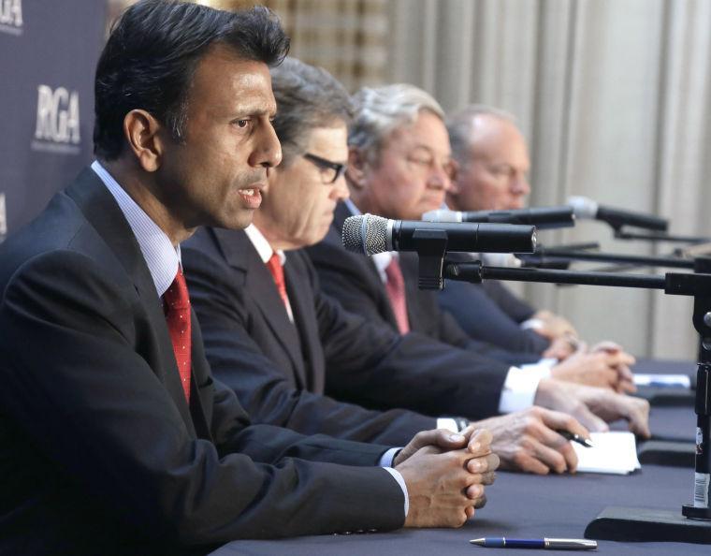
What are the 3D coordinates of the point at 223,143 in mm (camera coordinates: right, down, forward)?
(-213, -216, 3707)

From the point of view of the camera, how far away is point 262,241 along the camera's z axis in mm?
5465

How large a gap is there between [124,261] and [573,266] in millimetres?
7519

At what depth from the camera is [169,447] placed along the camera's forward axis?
10.2 ft

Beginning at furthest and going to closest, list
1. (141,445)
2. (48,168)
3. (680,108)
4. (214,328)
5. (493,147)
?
(680,108), (493,147), (48,168), (214,328), (141,445)

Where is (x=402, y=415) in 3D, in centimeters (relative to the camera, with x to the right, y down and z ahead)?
(10, 29, 487)

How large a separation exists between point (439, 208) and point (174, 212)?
423 cm

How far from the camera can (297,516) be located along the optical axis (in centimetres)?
325

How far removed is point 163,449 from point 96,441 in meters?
0.09

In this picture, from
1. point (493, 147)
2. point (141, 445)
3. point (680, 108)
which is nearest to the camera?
point (141, 445)

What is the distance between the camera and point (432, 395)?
616 cm

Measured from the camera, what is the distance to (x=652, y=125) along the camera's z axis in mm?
11539

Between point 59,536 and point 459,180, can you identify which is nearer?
point 59,536

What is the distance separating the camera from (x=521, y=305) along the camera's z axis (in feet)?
32.6

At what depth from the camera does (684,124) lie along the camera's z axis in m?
11.3

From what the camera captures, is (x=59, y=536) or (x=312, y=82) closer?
(x=59, y=536)

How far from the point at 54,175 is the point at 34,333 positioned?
2704 mm

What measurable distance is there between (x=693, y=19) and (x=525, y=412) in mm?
7049

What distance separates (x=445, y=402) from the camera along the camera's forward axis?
611cm

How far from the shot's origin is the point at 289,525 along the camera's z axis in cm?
323

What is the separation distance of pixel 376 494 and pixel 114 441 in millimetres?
477

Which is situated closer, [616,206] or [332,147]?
[332,147]

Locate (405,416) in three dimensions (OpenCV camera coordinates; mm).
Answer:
(106, 291, 4859)
